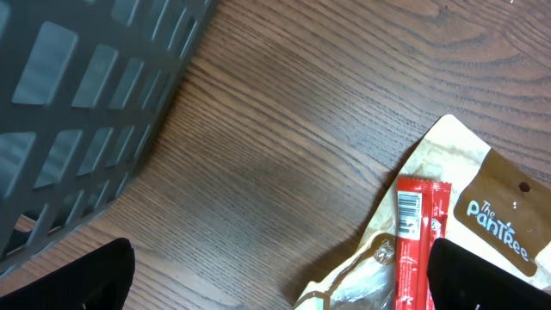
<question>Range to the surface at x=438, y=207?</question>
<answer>0.191m, roughly.</answer>
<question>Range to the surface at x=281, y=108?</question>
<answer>0.222m, roughly.</answer>
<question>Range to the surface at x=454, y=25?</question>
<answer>0.207m, roughly.</answer>
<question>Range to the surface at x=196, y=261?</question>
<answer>0.240m, roughly.</answer>
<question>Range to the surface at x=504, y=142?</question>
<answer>0.212m, roughly.</answer>
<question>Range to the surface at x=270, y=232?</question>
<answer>0.232m, roughly.</answer>
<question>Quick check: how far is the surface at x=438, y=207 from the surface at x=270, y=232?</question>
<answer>They're about 0.126m apart.</answer>
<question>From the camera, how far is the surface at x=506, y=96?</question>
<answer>The depth is 0.209m.</answer>
